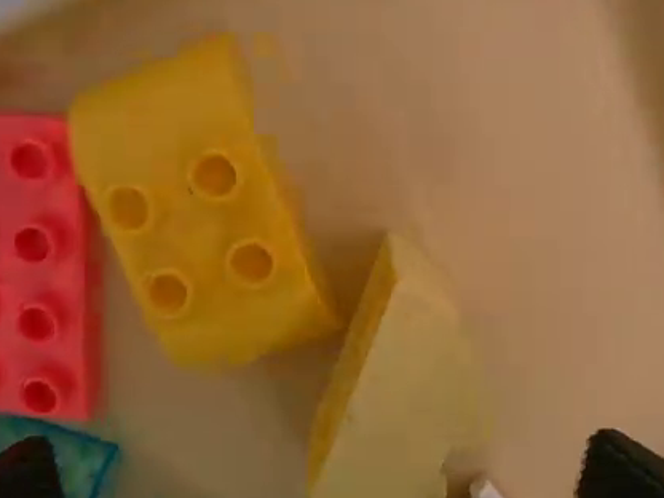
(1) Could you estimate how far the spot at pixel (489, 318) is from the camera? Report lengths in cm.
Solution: about 13.3 cm
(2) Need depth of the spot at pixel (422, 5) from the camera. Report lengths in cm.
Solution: about 11.6 cm
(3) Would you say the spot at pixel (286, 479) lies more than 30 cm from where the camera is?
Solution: no
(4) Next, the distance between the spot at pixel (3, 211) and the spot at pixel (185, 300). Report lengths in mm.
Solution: about 41 mm
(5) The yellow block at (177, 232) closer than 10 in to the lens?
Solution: yes
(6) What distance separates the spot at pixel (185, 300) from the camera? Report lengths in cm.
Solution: about 11.5 cm
